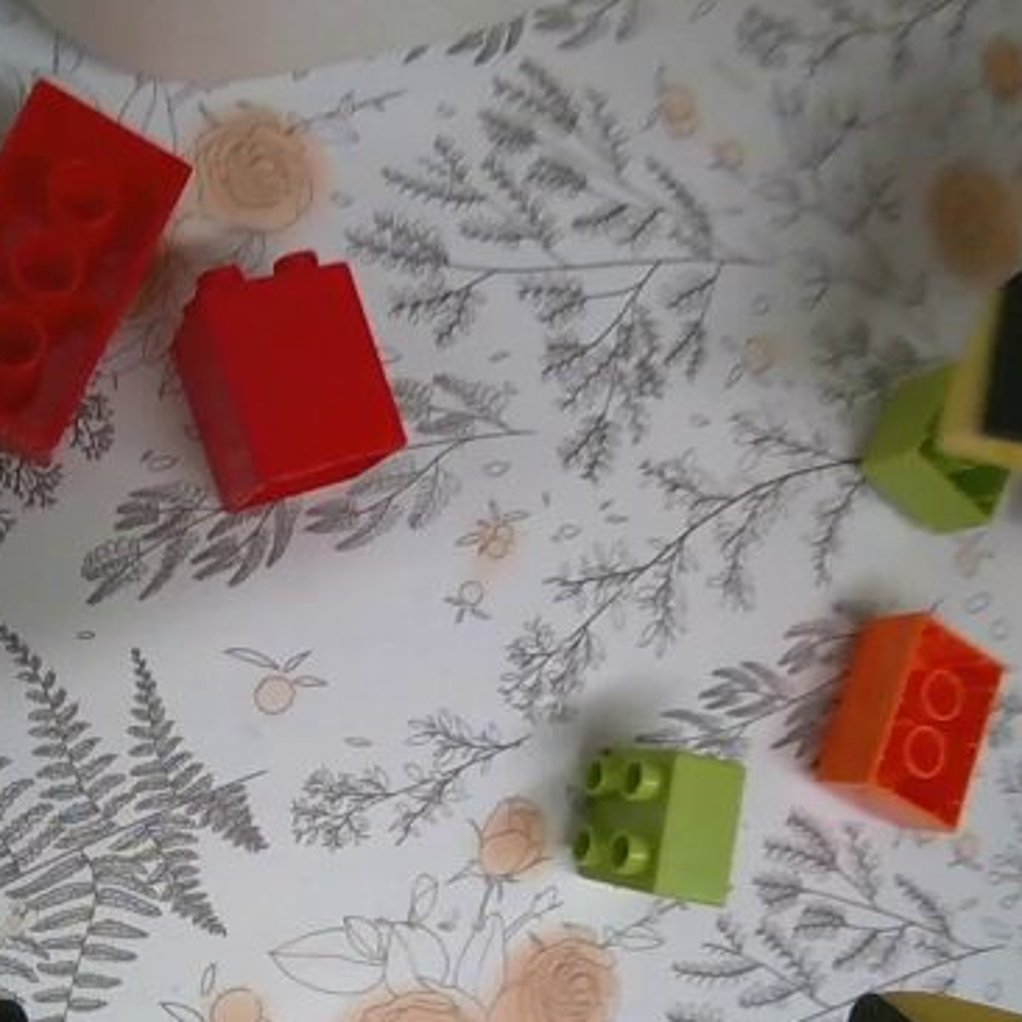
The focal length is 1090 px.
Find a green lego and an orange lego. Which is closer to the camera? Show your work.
Green lego: pixel (660, 822), depth ≈ 23.2 cm
Orange lego: pixel (911, 716), depth ≈ 27.3 cm
Comparison: 23.2 < 27.3
Closer to the camera: green lego
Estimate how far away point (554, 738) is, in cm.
25.8
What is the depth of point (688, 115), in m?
0.29
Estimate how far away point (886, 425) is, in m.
0.30
